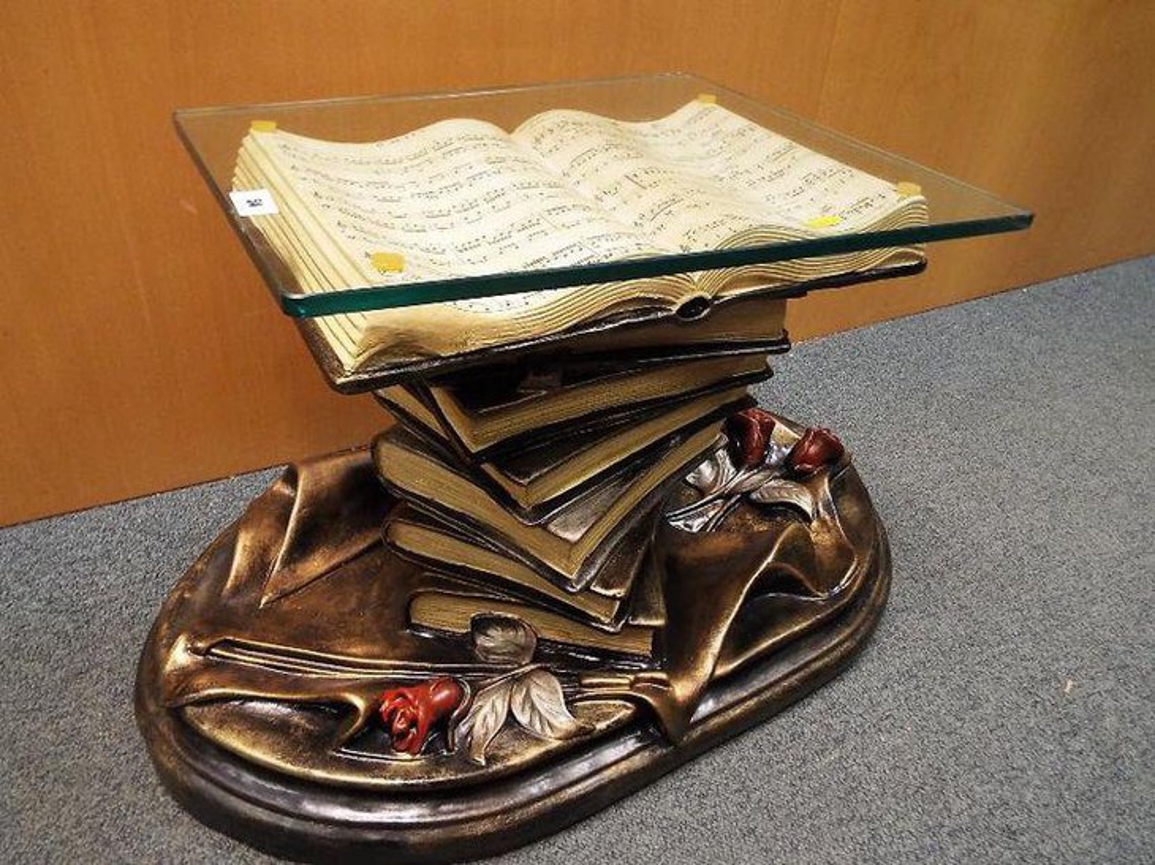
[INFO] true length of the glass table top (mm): 577
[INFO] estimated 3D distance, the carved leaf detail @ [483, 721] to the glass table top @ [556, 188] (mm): 382
